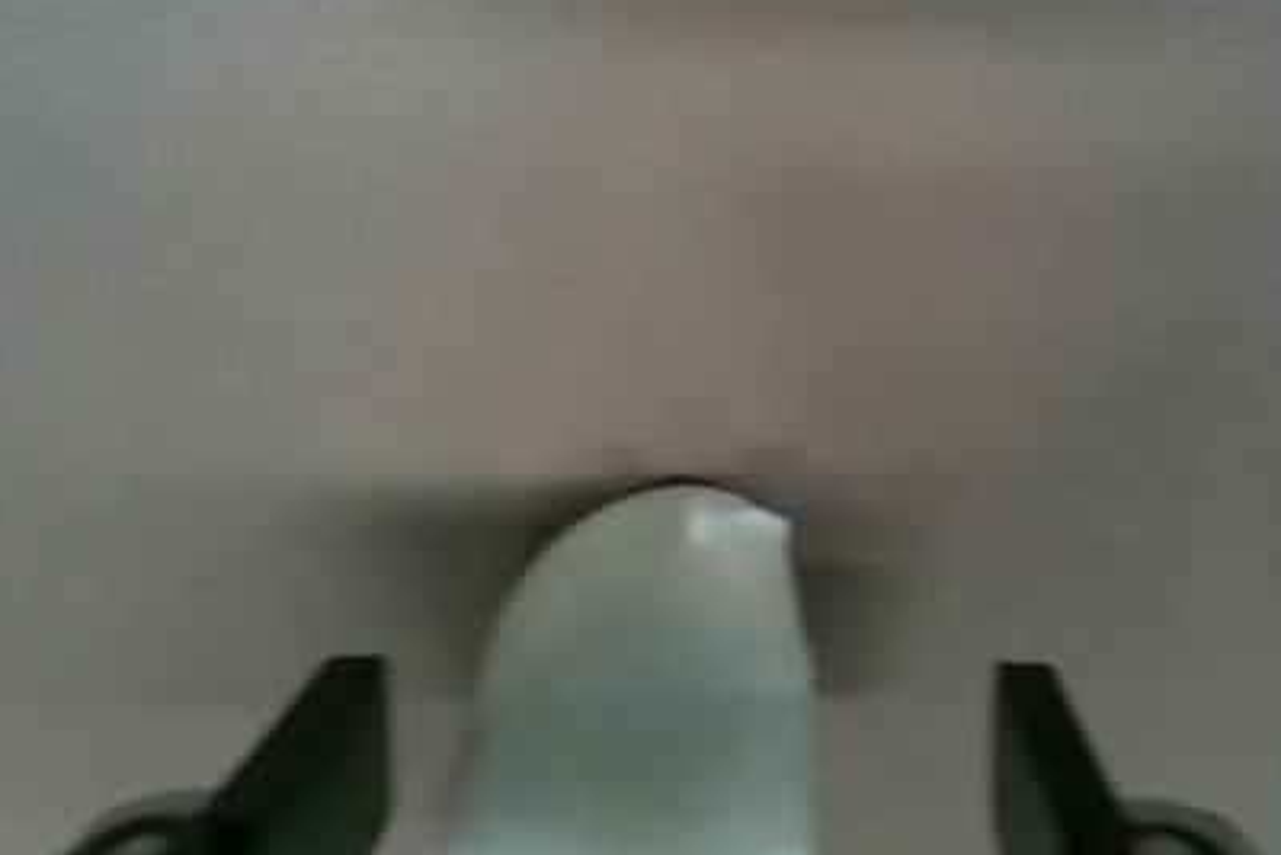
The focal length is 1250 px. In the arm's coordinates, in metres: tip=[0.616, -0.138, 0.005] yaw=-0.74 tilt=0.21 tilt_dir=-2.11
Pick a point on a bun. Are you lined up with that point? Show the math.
Bun: pixel (635, 786)
Going straight down, the gripper lands at: (687, 752)
Offset right in the picture ≈ -0.004 m
Offset up in the picture ≈ 0.016 m (measured parallel to the ground, though from here the point appears below the landing spot)
Picture right, in the arm's axes = (cos(yaw), sin(yaw)) = (cos(-0.74), sin(-0.74)) = (0.738, -0.674)
Picture up, in the arm's axes = (-sin(yaw), cos(yaw)) = (0.674, 0.738)
Move = offset right · picture right + offset up · picture up = -0.004 · (0.738, -0.674) + 0.016 · (0.674, 0.738) = (0.008, 0.015) m
New position = tip + move = (0.616, -0.138) + (0.008, 0.015) = (0.624, -0.123) m
Length of the move = √(0.008² + 0.015²) = 0.017 m
Lined up (within 0.02 m)? 0.017 < 0.02, so yes
